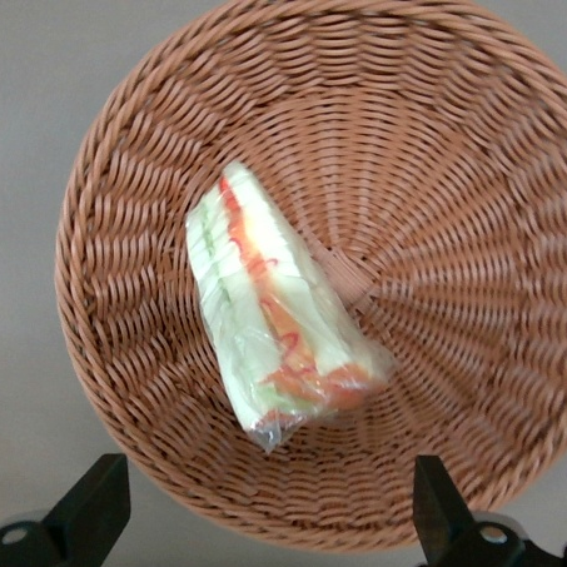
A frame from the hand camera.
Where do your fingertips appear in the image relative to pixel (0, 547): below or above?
above

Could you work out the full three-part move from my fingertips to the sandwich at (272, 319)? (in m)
0.003 to the left / 0.042 up / 0.034 forward

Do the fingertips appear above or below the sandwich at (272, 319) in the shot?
below

